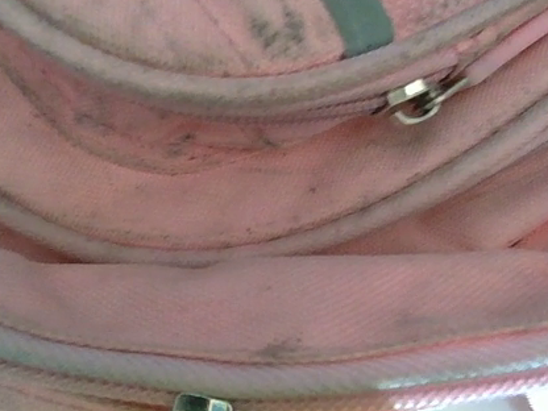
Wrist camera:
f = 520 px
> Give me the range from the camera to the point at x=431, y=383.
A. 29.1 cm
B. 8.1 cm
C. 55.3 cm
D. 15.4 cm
B. 8.1 cm
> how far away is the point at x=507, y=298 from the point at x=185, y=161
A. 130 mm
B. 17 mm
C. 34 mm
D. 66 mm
D. 66 mm
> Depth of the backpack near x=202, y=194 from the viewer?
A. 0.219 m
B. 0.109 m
B. 0.109 m
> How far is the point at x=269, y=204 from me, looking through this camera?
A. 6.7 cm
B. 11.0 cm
B. 11.0 cm
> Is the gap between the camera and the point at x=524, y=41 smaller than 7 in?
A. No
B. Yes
B. Yes
